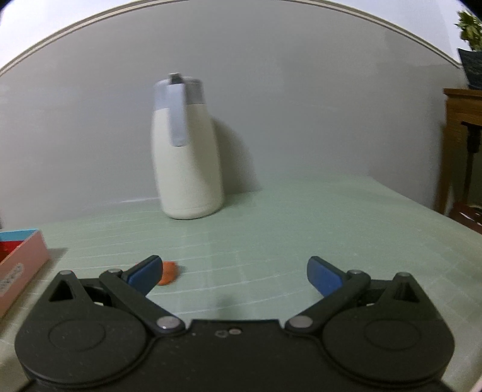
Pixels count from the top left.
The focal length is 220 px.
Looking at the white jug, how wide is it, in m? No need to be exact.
0.12 m.

